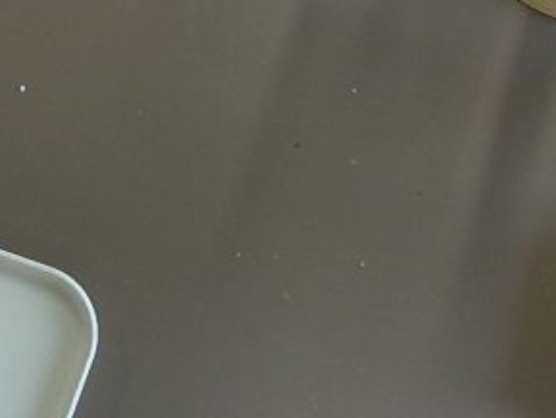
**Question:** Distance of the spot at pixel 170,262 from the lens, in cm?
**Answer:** About 45.9 centimetres from the camera.

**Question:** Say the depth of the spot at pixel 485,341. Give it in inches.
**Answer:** Approximately 18.4 inches.

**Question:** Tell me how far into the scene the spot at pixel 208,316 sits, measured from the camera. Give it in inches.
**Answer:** That's 18.0 inches.

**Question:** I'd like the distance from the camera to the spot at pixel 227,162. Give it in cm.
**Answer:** The spot at pixel 227,162 sits about 46.8 centimetres away.

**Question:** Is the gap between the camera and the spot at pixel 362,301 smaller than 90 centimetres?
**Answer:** yes

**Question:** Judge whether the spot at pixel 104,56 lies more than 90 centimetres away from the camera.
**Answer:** no

